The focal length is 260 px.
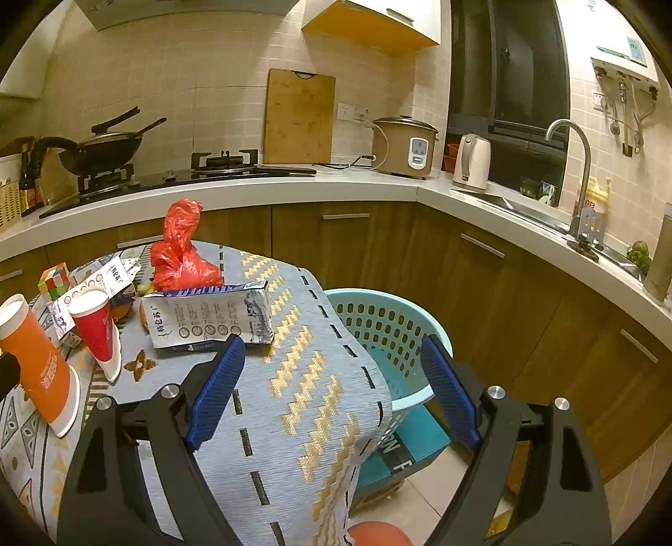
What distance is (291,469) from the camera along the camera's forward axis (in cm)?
14.1

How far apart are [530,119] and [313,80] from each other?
1.012 m

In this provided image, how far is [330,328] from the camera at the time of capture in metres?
0.302

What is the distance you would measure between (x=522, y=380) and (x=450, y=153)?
1103 mm

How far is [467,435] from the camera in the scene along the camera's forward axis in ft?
0.200

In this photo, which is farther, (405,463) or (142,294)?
(405,463)

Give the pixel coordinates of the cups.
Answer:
(40, 357)

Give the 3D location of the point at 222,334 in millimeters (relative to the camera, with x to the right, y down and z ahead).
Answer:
(-109, 59, 230)

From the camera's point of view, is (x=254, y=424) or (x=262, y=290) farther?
(x=262, y=290)

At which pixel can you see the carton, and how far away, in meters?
(211, 316), 0.224 meters

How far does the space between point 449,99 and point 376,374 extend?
5.029 ft

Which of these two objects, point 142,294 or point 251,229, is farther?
point 251,229

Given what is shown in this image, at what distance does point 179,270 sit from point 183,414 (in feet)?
0.816

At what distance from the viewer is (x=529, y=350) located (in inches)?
19.09

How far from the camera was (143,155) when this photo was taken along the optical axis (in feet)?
2.445

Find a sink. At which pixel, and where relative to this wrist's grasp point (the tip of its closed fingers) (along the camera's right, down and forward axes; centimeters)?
(525,209), offset (75.6, -29.1, 67.5)

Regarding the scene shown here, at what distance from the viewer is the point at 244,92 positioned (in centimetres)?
83.2

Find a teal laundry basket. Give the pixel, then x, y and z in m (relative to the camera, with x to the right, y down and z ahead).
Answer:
(377,332), at (0.085, 0.117, 0.502)

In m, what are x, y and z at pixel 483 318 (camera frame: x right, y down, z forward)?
(0.402, 0.123, 0.614)

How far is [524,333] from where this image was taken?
499 mm

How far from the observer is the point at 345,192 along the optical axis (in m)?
0.630
